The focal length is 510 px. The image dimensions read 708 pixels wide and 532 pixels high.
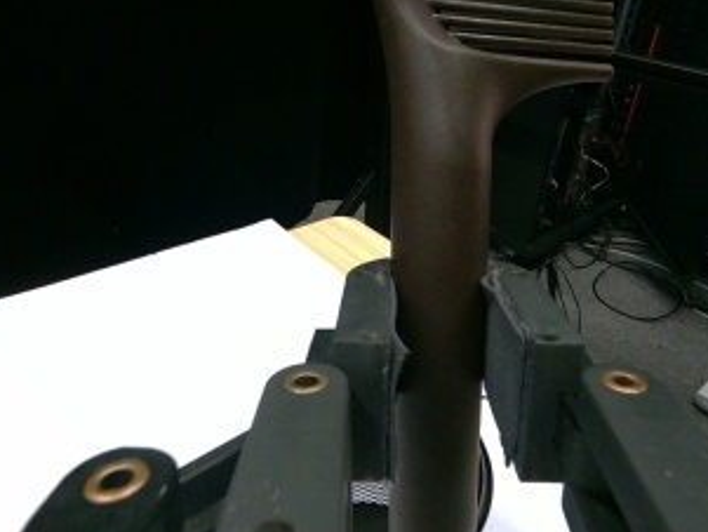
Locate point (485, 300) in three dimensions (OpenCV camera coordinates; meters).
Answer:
(0.022, 0.006, 0.082)

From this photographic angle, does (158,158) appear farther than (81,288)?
Yes

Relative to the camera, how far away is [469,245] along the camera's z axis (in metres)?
0.079

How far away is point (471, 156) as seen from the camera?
0.078 meters

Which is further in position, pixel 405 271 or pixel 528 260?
pixel 528 260

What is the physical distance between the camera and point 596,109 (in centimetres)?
161.2

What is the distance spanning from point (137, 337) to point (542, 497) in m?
0.294

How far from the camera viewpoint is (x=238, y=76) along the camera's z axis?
0.831m

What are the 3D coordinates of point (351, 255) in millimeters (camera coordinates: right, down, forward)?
(-1, -10, 510)

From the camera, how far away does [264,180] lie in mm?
935

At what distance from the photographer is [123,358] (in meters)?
0.365

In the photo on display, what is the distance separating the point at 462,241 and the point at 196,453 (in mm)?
270

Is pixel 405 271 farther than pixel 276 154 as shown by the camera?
No

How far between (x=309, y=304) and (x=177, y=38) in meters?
0.522

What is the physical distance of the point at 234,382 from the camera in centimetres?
34.8

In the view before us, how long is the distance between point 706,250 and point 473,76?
5.090ft

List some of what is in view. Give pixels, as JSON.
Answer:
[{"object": "handle", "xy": [438, 333]}]

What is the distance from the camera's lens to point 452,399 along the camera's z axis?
86 millimetres
